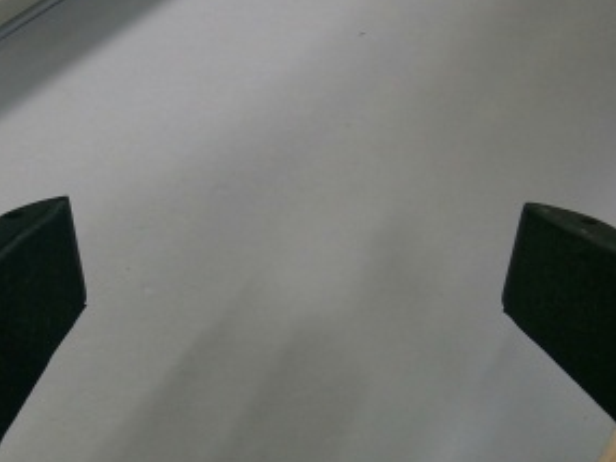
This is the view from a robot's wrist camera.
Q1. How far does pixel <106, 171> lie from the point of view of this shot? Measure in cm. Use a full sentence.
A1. The camera is separated from pixel <106, 171> by 16.4cm.

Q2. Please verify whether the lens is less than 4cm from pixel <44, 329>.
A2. no

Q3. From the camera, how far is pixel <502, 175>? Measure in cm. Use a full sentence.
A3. In camera coordinates, pixel <502, 175> has a depth of 16.8cm.

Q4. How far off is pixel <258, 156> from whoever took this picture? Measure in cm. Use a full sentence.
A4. The distance from the camera to pixel <258, 156> is 16.9cm.

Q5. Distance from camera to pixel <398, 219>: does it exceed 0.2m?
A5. no

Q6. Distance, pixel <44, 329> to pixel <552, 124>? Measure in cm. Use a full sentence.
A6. distance from pixel <44, 329> to pixel <552, 124> is roughly 17.9cm

